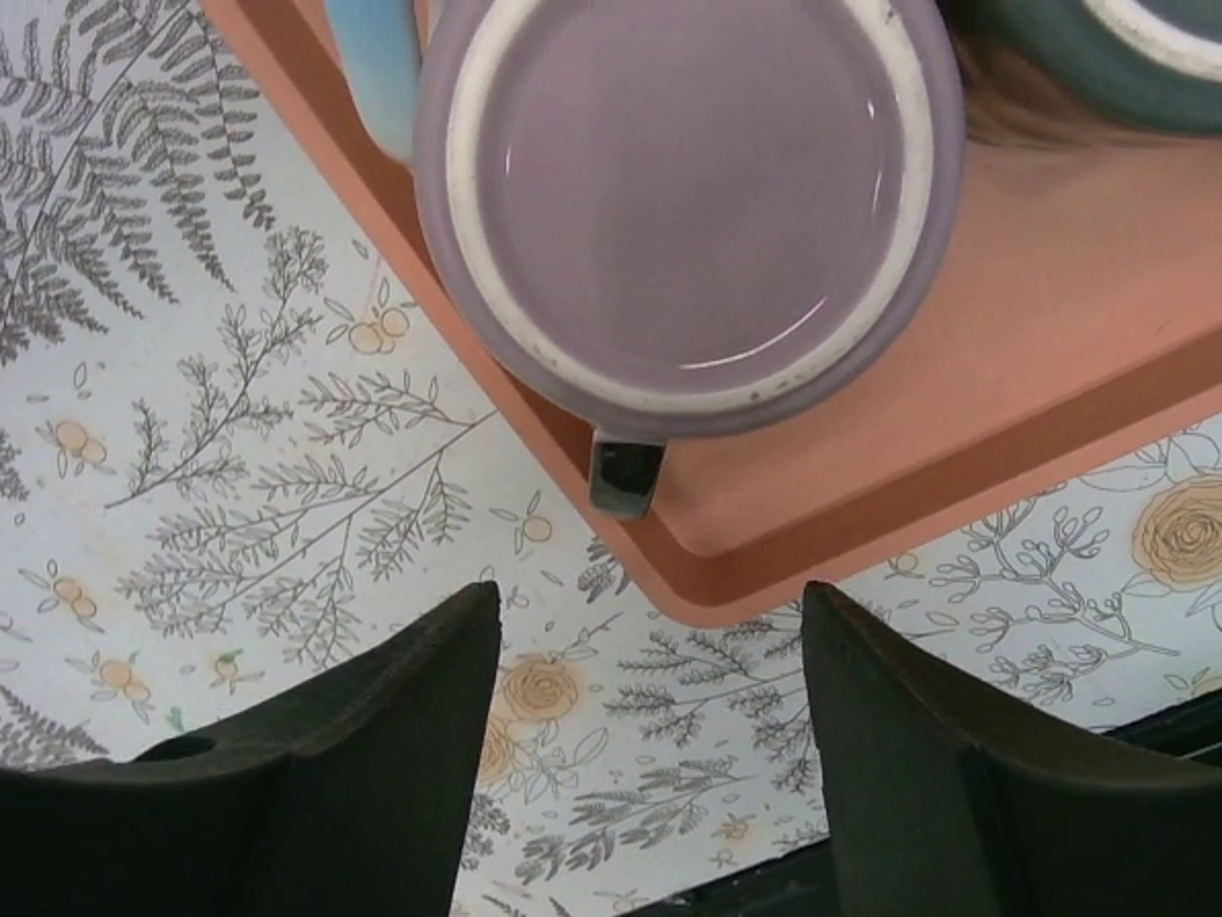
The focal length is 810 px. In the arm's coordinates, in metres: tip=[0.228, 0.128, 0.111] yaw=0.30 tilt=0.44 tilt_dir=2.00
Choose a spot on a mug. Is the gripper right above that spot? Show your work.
Mug: pixel (689, 200)
Where the gripper would land: (671, 439)
Error right in the image ≈ 0.006 m
Error up in the image ≈ 0.070 m
Image right, in the arm's axes = (cos(yaw), sin(yaw)) = (cos(0.30), sin(0.30)) = (0.955, 0.296)
Image up, in the arm's axes = (-sin(yaw), cos(yaw)) = (-0.296, 0.955)
Move = error right × image right + error up × image up = 0.006 × (0.955, 0.296) + 0.070 × (-0.296, 0.955) = (-0.015, 0.069) m
Goal = tip + move = (0.228, 0.128) + (-0.015, 0.069) = (0.213, 0.197) m
Length of the move = √((-0.015)² + 0.069²) = 0.071 m
Lined up (within 0.02 m)? 0.071 ≥ 0.02, so no
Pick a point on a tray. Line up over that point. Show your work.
Tray: pixel (1122, 292)
Where the gripper would land: (671, 439)
Error right in the image ≈ 0.115 m
Error up in the image ≈ 0.043 m
Image right, in the arm's axes = (cos(yaw), sin(yaw)) = (cos(0.30), sin(0.30)) = (0.955, 0.296)
Image up, in the arm's axes = (-sin(yaw), cos(yaw)) = (-0.296, 0.955)
Move = error right × image right + error up × image up = 0.115 × (0.955, 0.296) + 0.043 × (-0.296, 0.955) = (0.097, 0.075) m
Goal = tip + move = (0.228, 0.128) + (0.097, 0.075) = (0.325, 0.203) m
Length of the move = √(0.097² + 0.075²) = 0.123 m
Lined up already (within 0.02 m)? 0.123 ≥ 0.02, so no
